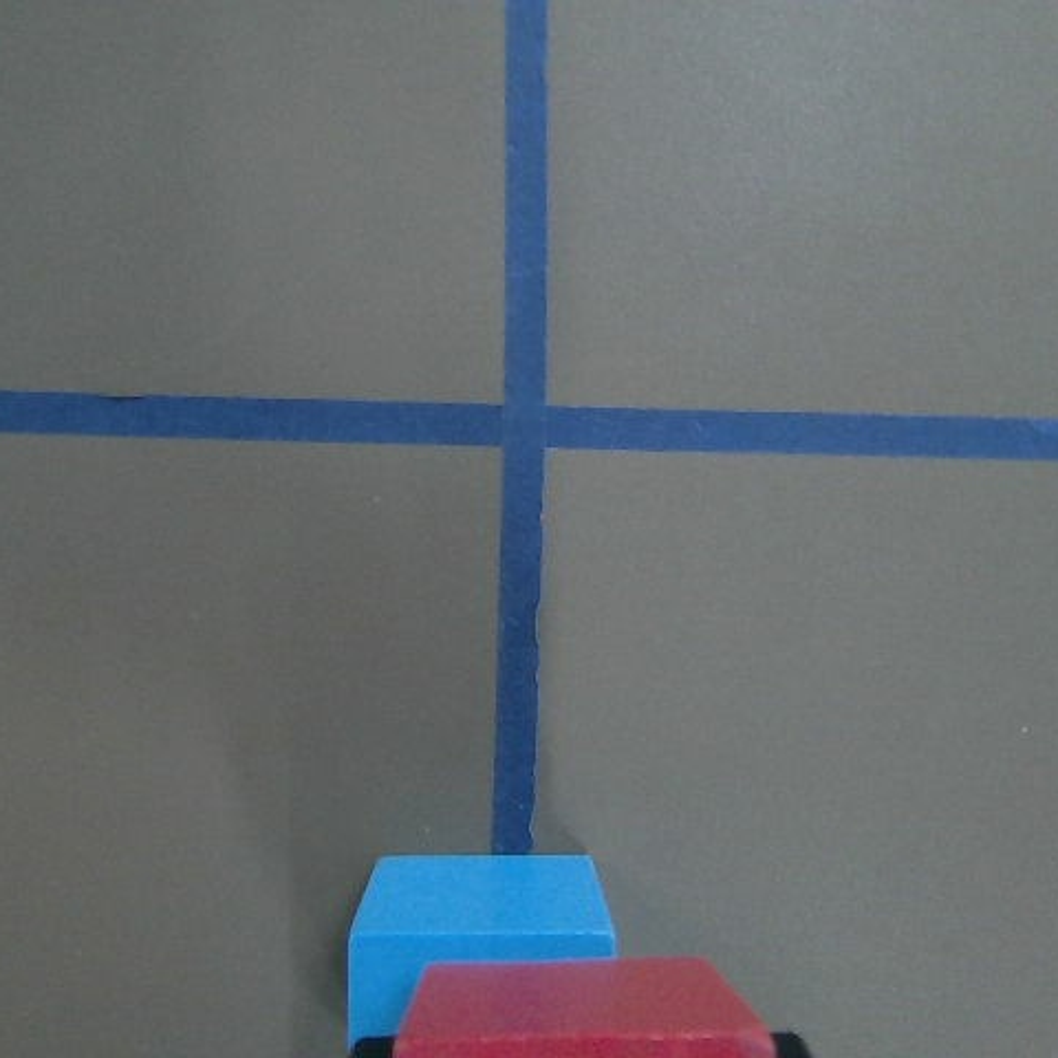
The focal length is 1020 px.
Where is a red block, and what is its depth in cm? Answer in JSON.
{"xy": [589, 1008], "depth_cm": 14.9}
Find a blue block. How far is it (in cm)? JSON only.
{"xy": [424, 926], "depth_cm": 19.8}
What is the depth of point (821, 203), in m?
0.243
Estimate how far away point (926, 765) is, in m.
0.243
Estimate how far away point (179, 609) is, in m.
0.239
